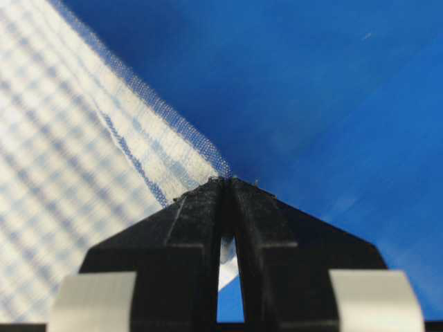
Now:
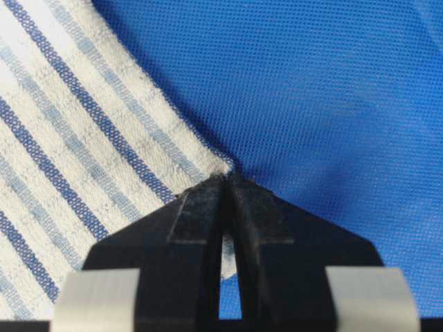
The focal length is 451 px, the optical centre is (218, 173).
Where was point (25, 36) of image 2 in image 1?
[22, 187]
